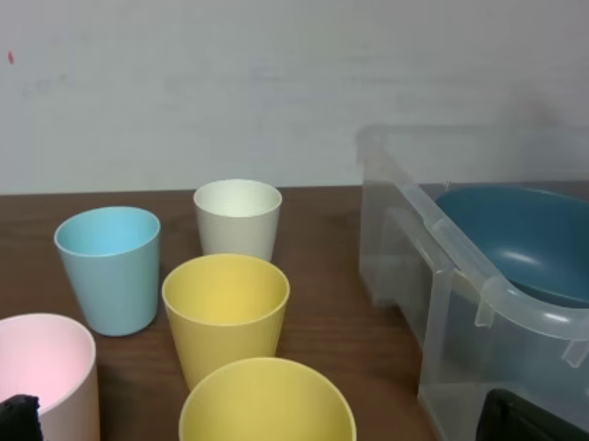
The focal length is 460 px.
**Question:** Should a planner that only sees the left half of the picture be able to grasp the blue cup at [104, 238]?
**Answer:** Yes

**Question:** If you stood behind the lens, would the yellow cup at [224, 290] be on your right compared to the pink cup at [27, 354]?
**Answer:** Yes

**Question:** Imagine looking back at the camera from the far side of the scene. Would the pink cup at [27, 354] be on your right or left compared to the yellow cup at [224, 290]?
**Answer:** Right

**Question:** Should the camera swing left or right to bring the blue cup at [104, 238] toward the centre of the view?
**Answer:** Left

